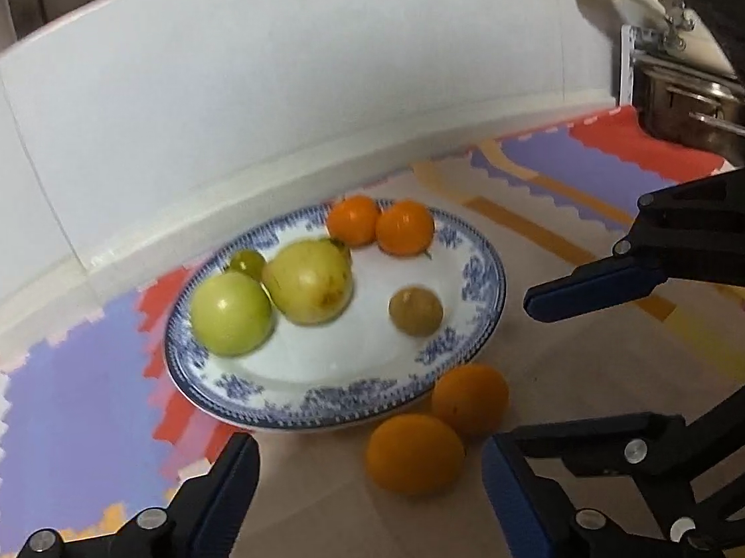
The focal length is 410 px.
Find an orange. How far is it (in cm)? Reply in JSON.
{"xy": [413, 453], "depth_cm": 14.5}
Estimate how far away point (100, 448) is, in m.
0.198
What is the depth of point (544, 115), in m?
0.419
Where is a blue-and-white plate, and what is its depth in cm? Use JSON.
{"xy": [346, 369], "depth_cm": 21.1}
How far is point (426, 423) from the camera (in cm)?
15.2
